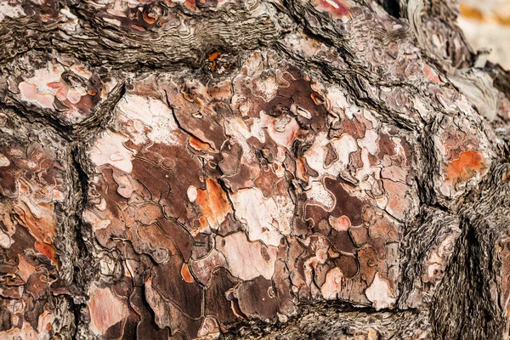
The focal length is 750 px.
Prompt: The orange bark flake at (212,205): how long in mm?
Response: 26 millimetres.

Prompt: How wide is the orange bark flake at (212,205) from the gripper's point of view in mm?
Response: 16 millimetres.

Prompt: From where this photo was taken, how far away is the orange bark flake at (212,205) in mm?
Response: 396 millimetres.

